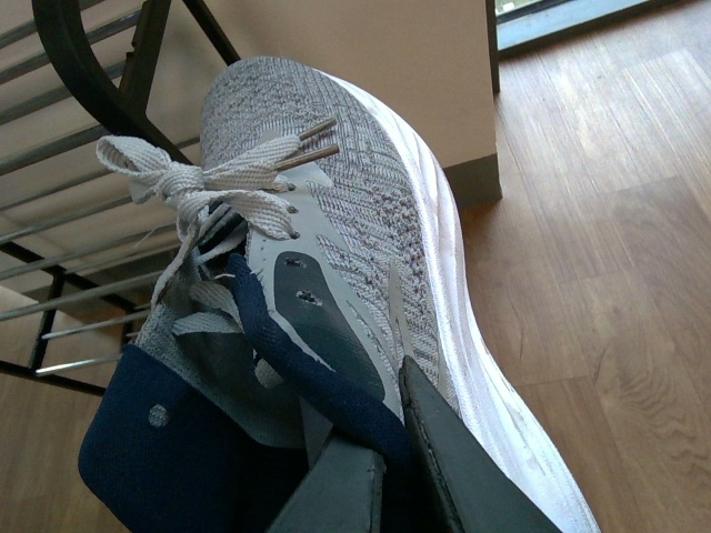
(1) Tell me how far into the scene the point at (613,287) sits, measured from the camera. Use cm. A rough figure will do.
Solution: 64cm.
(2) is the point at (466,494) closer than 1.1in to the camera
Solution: No.
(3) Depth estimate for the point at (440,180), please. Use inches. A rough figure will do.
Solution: 7in.
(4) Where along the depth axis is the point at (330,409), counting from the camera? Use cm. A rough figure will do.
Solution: 7cm.
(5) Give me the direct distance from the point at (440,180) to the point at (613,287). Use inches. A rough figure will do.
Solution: 23in.
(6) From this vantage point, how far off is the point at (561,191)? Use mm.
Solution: 740mm.
